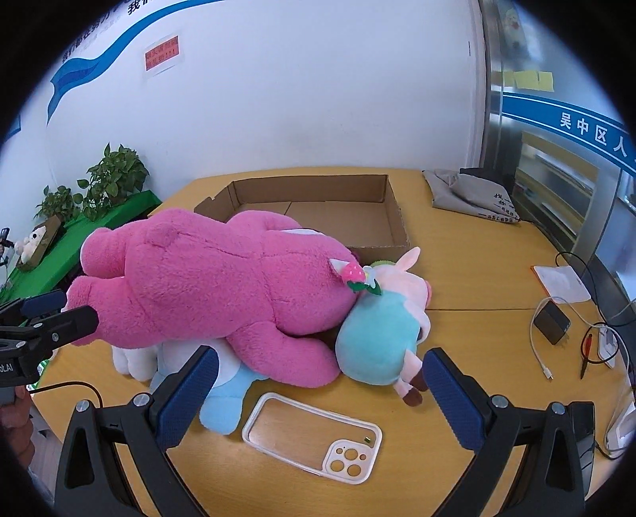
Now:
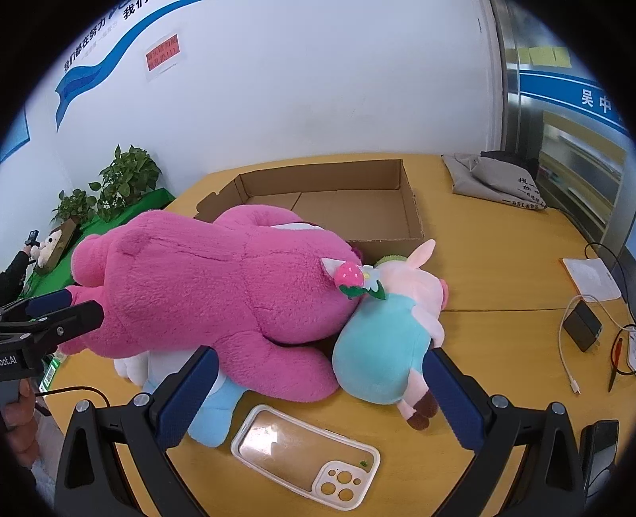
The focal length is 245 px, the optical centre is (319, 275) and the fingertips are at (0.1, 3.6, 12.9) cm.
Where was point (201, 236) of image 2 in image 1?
[224, 235]
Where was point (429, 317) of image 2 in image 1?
[418, 310]
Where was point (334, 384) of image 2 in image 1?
[336, 371]
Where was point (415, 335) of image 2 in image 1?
[408, 324]
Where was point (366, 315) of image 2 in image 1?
[366, 308]
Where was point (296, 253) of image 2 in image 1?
[309, 254]
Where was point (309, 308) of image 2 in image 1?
[319, 301]
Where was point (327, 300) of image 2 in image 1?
[334, 294]
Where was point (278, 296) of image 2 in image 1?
[294, 289]
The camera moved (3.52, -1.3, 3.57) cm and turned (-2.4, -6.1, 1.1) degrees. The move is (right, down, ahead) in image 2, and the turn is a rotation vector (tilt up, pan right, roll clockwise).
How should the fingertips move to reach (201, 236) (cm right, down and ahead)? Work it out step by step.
In image 1: (224, 235)
Lens distortion: too large to triangulate
Estimated depth ≈ 19.4 cm
Right of the camera ≈ -10.3 cm
Down from the camera ≈ -3.4 cm
Offset = (right, down, depth) - fingertips = (-10.3, -3.4, 19.4) - (0.1, 3.6, 12.9) = (-10.4, -7.0, 6.5) cm
Between the fingers? no
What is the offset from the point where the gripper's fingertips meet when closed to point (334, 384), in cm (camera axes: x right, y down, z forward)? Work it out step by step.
In image 1: (336, 371)
Lens distortion: small
Corrected for the turn = (336, 371) rotated by (2.4, 6.1, -1.1) degrees = (364, 360)
Parallax in x = 364 - 334 = 30 px
Pixels from centre = 364 - 319 = 45 px
Depth = (focal length · move right - pixels from centre · move ahead) / parallax = (245 · 3.52 - 45 · 3.57) / 30 = (862.4 - 160.65) / 30 = 701.75 / 30 = 23.4 cm
Right of the camera ≈ 1.5 cm
Down from the camera ≈ 11.2 cm
Offset = (right, down, depth) - fingertips = (1.5, 11.2, 23.4) - (0.1, 3.6, 12.9) = (1.4, 7.6, 10.5) cm
Between the fingers? no
